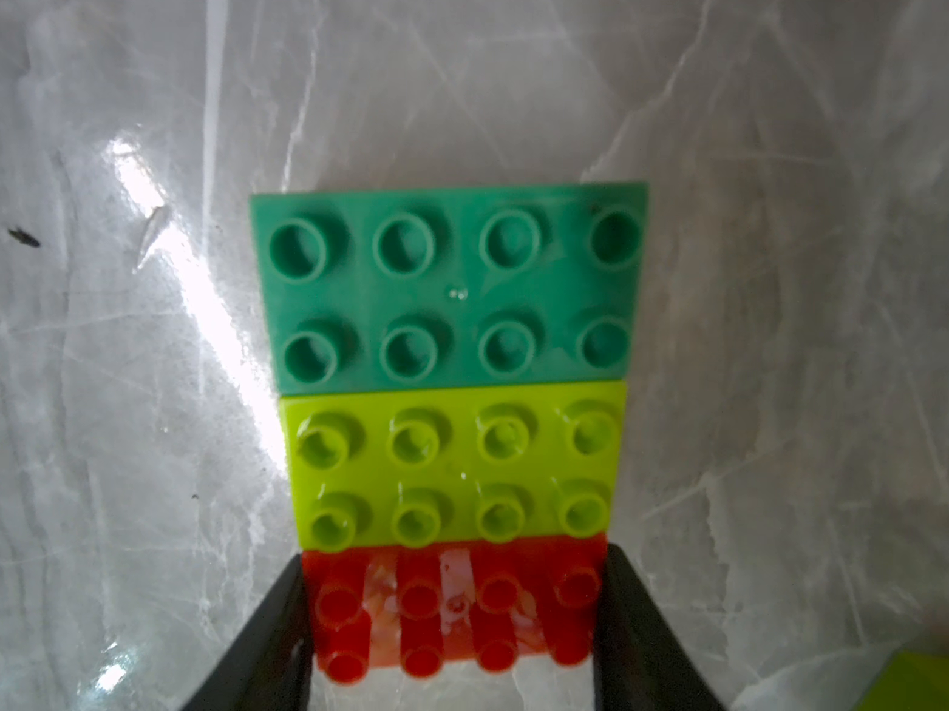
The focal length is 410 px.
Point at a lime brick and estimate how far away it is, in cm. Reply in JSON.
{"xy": [452, 466], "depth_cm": 7.3}
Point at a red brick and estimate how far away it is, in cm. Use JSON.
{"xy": [452, 606], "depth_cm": 8.2}
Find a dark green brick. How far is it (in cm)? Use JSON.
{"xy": [448, 286], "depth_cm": 6.4}
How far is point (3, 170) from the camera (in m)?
0.094
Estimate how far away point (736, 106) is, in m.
0.097
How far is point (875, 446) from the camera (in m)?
0.128
